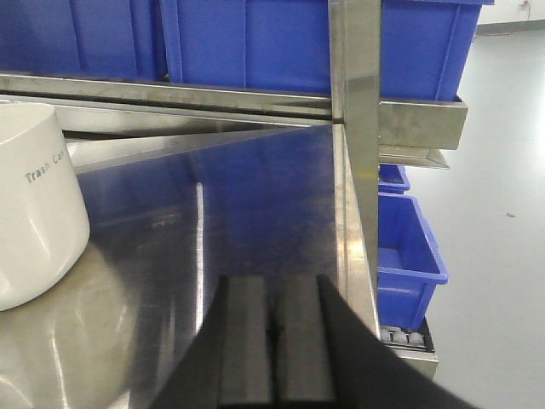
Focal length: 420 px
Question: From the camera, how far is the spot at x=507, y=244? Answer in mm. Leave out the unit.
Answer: 1656

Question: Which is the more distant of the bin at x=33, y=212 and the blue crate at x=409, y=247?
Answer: blue crate

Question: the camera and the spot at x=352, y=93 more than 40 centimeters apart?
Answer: Yes.

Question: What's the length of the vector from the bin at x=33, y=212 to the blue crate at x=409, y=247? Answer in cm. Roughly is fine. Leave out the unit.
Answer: 105

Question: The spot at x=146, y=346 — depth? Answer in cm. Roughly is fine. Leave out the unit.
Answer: 25

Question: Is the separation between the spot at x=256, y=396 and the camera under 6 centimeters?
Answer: No.

